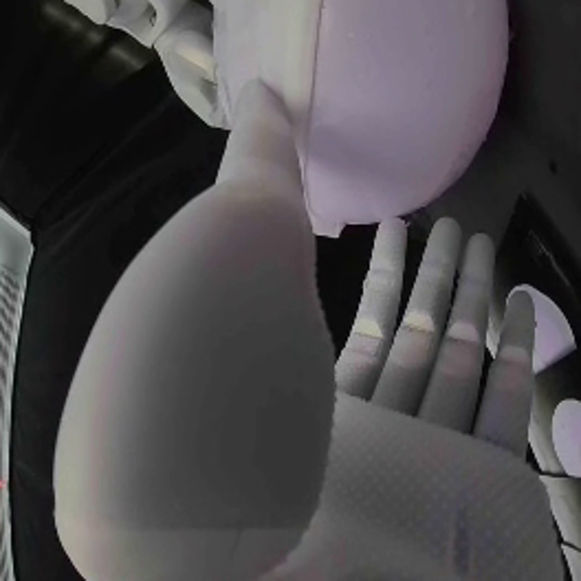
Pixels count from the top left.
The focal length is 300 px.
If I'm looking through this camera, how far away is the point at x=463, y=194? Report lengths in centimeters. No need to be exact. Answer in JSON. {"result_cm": 22}
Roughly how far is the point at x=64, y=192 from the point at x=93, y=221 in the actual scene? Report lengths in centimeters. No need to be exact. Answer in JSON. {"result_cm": 33}
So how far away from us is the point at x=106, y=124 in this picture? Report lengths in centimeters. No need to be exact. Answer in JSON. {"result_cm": 107}
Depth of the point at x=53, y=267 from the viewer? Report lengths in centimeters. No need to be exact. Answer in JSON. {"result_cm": 115}
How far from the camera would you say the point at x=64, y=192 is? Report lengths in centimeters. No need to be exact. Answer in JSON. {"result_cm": 121}
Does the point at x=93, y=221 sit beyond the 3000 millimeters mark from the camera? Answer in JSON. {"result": false}
